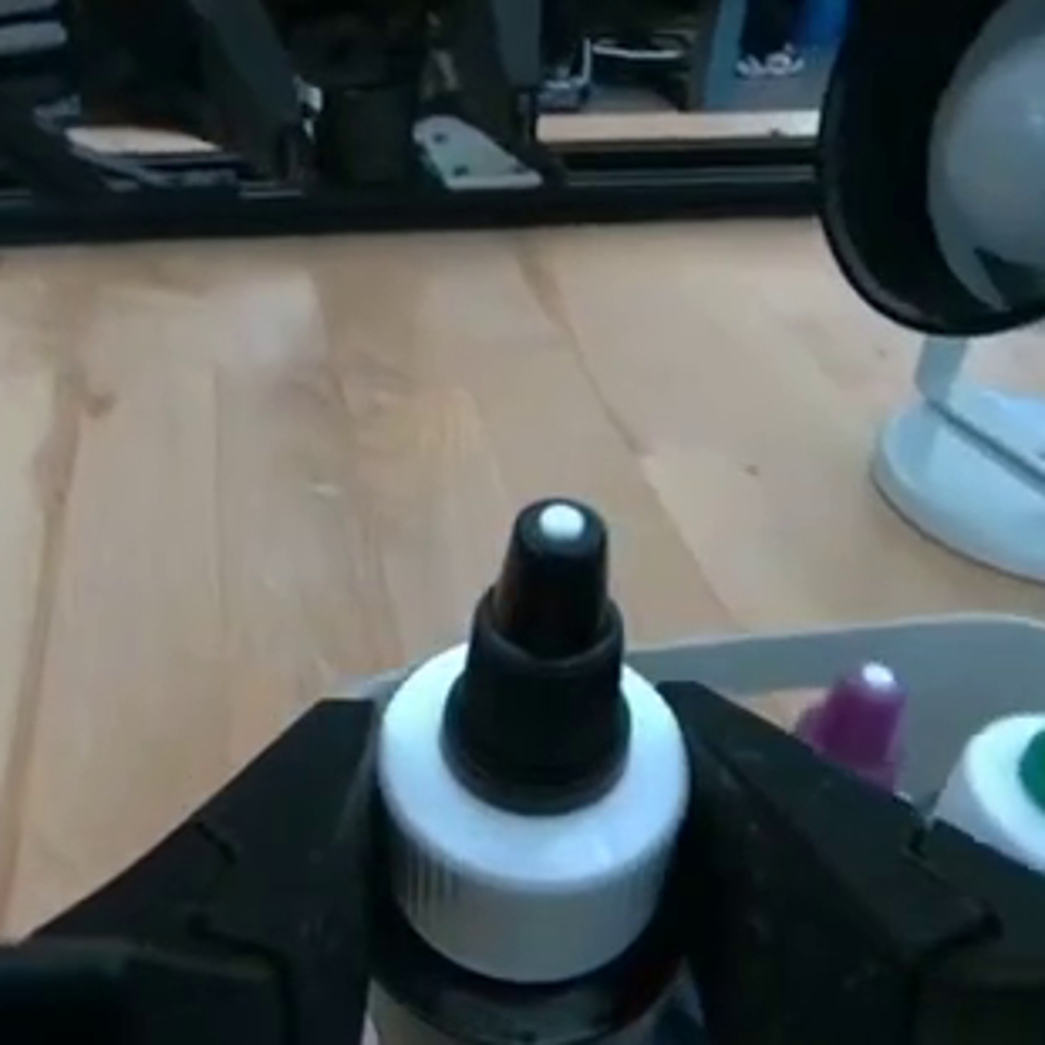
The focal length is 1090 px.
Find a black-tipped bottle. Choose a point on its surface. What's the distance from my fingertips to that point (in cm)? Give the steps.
Where the fingertips would meet: at (520, 724), depth: about 10.9 cm
Black-tipped bottle: at (530, 739), depth: about 8.3 cm
Forward = object depth - fingertip depth = 8.3 - 10.9 = -2.6 cm
Right of the fingertips: about -0.2 cm
Down from the fingertips: about -0.3 cm
Straight-line distance = sqrt(forward^2 + right^2 + down^2) = sqrt((-2.6)^2 + (-0.2)^2 + (-0.3)^2) = 2.6 cm
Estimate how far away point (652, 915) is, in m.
0.09
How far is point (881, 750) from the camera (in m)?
0.14
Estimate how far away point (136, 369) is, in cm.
41.5
